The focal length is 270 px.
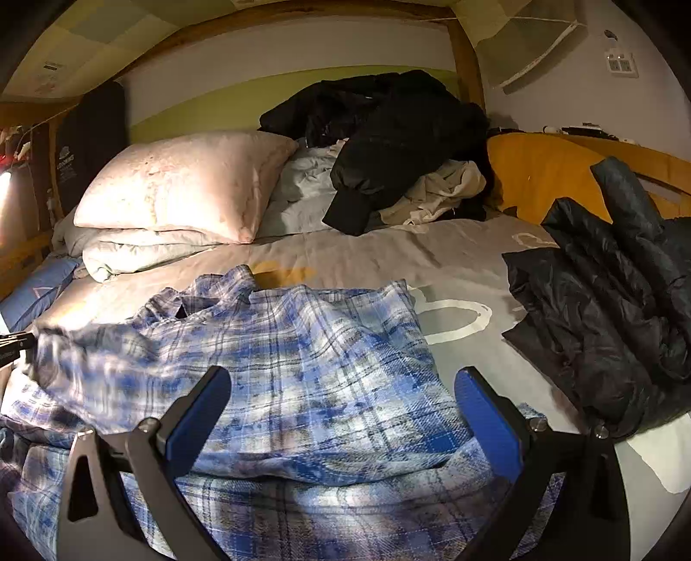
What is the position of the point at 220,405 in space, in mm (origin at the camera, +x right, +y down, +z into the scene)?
(-51, 47, 95)

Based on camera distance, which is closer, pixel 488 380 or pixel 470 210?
pixel 488 380

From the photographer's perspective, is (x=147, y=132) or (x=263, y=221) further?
(x=147, y=132)

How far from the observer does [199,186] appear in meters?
0.522

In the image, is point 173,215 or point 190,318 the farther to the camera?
point 173,215

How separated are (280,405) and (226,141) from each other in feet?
2.230

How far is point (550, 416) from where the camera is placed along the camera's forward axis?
0.397 feet

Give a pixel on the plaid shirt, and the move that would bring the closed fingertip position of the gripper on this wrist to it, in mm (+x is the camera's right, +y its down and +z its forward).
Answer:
(302, 367), offset (-30, 19, 61)

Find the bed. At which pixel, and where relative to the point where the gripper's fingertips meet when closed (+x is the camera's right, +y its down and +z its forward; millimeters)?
(454, 254), offset (170, -94, 251)

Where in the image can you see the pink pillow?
(182,181)

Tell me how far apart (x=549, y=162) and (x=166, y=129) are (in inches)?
50.73

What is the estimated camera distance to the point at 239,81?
28.69 inches

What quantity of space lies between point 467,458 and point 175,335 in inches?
10.77

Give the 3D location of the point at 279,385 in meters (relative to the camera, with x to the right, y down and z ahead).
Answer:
(-0.044, 0.066, 0.176)

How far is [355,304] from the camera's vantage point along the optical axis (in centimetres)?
28.4

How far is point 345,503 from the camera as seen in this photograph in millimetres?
94

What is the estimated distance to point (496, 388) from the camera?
157 mm

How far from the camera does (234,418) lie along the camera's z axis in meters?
0.151

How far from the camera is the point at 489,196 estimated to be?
67.4cm

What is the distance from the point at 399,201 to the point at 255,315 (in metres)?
0.426
